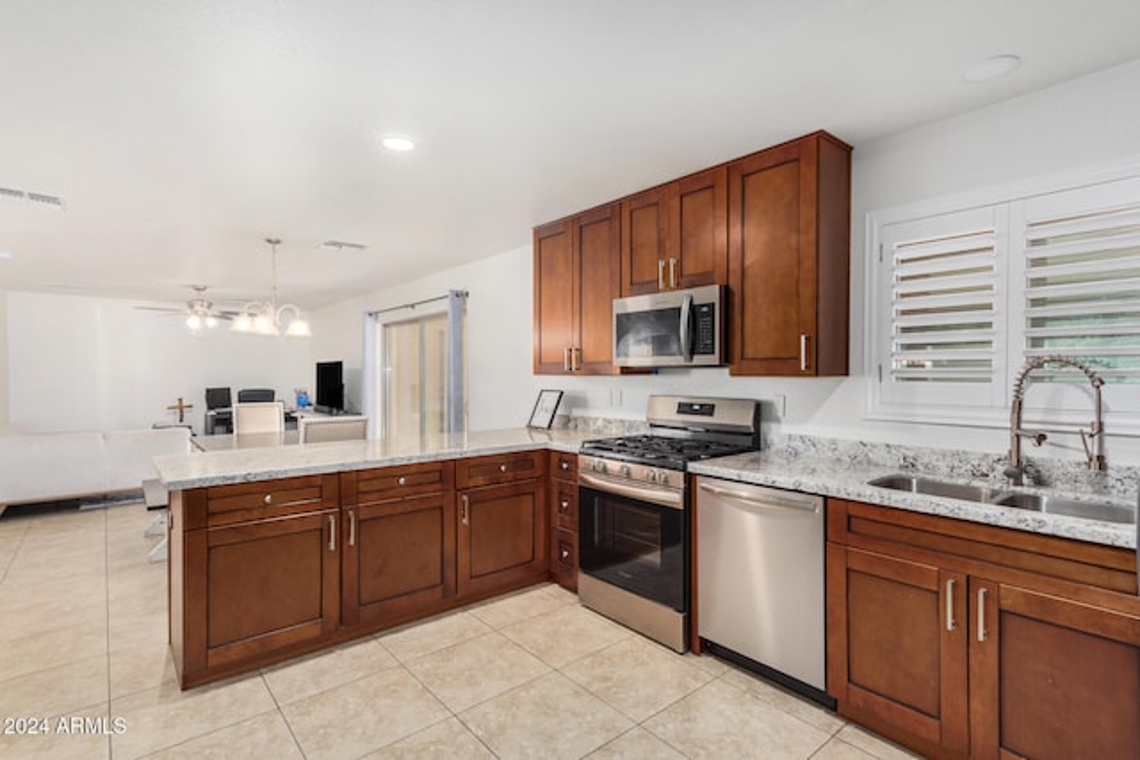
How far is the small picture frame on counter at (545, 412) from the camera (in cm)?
423.8
